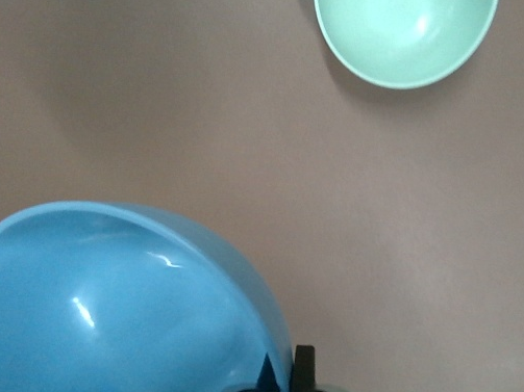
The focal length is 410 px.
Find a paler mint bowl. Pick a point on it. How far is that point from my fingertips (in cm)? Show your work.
Where the fingertips would meet: at (291, 383), depth ≈ 16.4 cm
Paler mint bowl: at (408, 24), depth ≈ 34.0 cm
Forward = object depth − fingertip depth = 34.0 − 16.4 = 17.6 cm
Right of the fingertips ≈ 8.8 cm
Down from the fingertips ≈ -23.8 cm
Distance = √(forward² + right² + down²) = √(17.6² + 8.8² + (-23.8)²) = 30.9 cm
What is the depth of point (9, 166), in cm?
37.5
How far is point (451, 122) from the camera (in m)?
0.375
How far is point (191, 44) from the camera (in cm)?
34.4
